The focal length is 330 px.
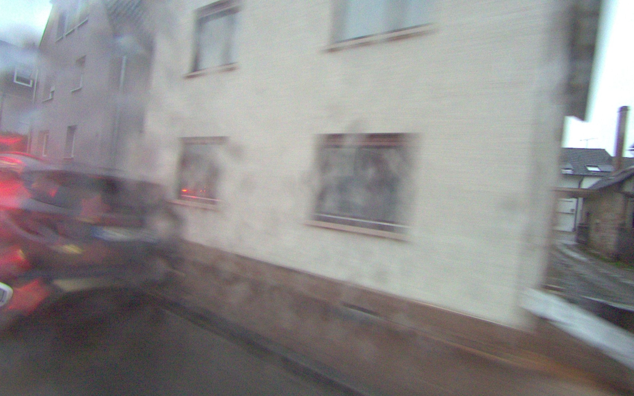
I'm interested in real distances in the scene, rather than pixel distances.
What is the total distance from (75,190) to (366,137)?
11.7 feet

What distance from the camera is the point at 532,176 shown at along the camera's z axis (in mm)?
3688

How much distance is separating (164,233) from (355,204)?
299 cm

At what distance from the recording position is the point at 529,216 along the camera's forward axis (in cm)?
367

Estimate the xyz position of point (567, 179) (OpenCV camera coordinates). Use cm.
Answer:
(2828, -301, 3694)

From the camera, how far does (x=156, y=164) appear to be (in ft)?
25.1

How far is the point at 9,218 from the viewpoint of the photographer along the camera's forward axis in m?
2.79

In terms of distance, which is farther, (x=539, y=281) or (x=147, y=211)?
(x=539, y=281)

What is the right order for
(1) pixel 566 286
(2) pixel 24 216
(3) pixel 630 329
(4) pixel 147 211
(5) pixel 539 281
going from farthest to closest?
(1) pixel 566 286, (3) pixel 630 329, (5) pixel 539 281, (4) pixel 147 211, (2) pixel 24 216

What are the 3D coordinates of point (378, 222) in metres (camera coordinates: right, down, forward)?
(0.88, 0.22, 4.77)

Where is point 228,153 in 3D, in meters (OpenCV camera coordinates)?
(-1.73, -0.99, 6.28)

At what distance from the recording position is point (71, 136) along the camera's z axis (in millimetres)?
13927

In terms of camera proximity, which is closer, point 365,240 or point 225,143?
point 365,240

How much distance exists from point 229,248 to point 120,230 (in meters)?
3.01

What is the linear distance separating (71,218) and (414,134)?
3.95 m

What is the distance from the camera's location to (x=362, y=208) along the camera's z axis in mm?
5374

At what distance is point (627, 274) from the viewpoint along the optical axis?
1317cm

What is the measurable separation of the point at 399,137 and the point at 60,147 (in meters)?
15.8

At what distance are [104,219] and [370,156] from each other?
3790 millimetres

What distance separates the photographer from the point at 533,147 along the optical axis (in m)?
3.69

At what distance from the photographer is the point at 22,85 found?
25.4 meters

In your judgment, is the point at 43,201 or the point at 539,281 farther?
the point at 539,281

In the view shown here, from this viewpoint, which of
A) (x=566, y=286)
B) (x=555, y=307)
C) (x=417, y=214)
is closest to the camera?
(x=417, y=214)
